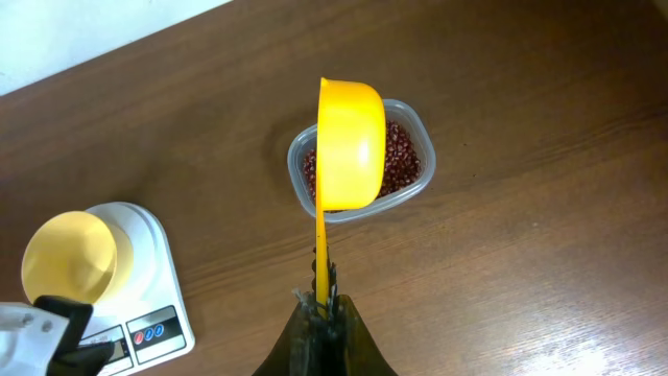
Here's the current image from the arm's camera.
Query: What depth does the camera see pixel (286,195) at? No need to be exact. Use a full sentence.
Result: The depth of pixel (286,195) is 46 centimeters.
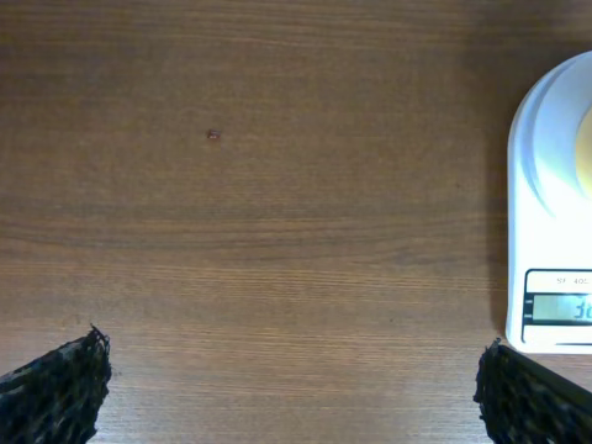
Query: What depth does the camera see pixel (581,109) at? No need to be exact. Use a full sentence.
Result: The depth of pixel (581,109) is 27 centimeters.
